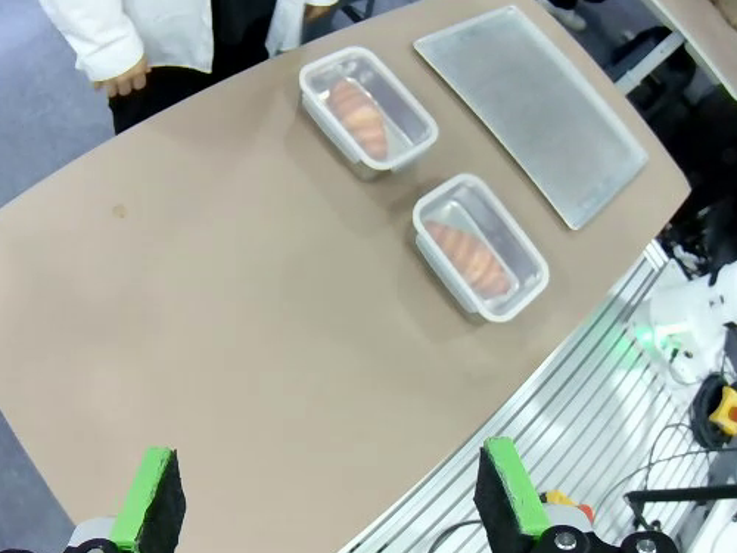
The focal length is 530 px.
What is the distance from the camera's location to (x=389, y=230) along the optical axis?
28.41 inches

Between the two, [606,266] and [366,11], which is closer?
[606,266]

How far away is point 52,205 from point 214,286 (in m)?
0.24

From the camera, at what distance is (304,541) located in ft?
1.84

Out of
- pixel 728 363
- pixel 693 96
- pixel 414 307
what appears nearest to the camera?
pixel 414 307

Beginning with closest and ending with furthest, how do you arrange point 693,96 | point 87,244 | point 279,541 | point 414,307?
point 279,541
point 87,244
point 414,307
point 693,96

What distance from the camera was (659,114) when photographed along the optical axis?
219.8 centimetres

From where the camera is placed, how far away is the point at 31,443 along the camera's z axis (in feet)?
1.66

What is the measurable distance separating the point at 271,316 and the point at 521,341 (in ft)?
1.14

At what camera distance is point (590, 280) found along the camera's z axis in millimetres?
803

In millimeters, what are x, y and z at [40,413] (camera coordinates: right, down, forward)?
(-376, 154, 520)

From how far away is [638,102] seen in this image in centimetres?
229.5

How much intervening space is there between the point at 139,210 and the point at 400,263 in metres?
0.35

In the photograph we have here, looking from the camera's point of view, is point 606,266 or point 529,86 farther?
point 529,86

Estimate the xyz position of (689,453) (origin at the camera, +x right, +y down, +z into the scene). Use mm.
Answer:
(675, 353, 933)

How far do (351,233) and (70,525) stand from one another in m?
1.21

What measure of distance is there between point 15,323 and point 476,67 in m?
0.82

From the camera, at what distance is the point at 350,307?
26.36 inches

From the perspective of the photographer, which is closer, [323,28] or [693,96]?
[323,28]

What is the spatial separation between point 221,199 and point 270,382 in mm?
242

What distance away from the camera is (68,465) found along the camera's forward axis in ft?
1.68

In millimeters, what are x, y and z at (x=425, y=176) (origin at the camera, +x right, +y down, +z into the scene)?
(83, -146, 769)

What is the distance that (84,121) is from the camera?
1.59 metres
